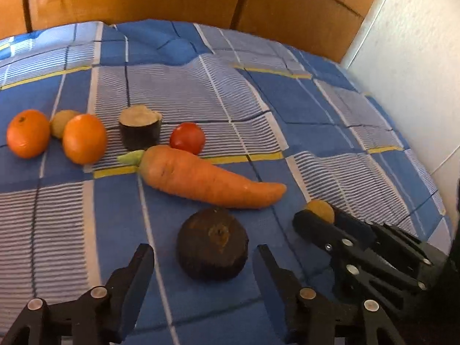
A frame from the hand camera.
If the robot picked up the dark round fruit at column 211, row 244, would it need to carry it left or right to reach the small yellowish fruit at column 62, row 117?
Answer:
left
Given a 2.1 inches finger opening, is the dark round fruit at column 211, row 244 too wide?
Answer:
No
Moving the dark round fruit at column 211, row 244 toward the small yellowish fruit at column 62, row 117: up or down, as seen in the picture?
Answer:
up
